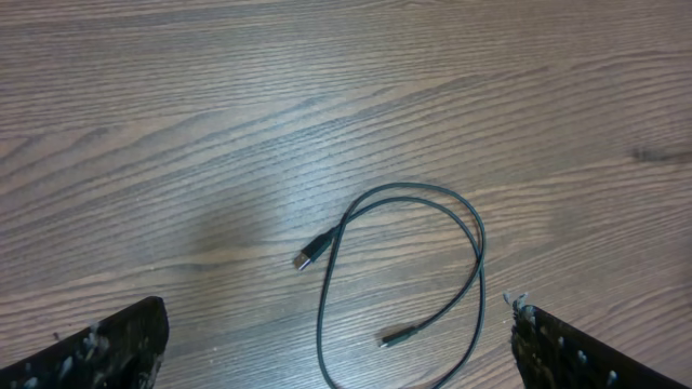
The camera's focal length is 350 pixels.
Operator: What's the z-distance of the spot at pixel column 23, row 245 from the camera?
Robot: Approximately 27.4 centimeters.
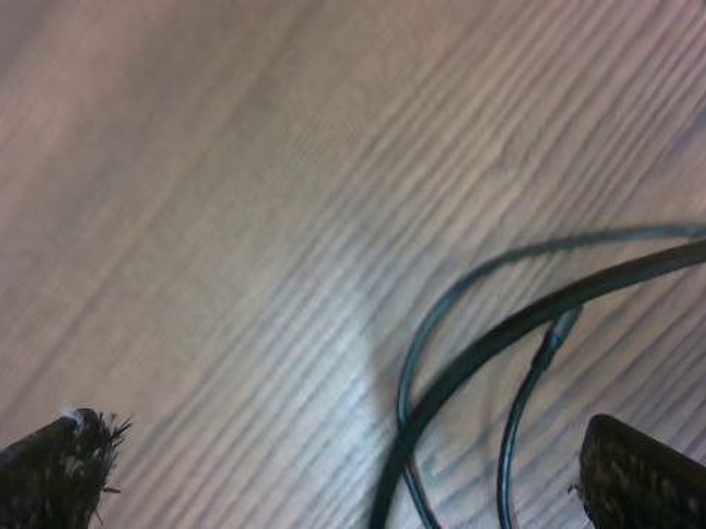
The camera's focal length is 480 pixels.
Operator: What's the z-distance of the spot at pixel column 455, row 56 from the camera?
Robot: Approximately 25.1 centimeters.
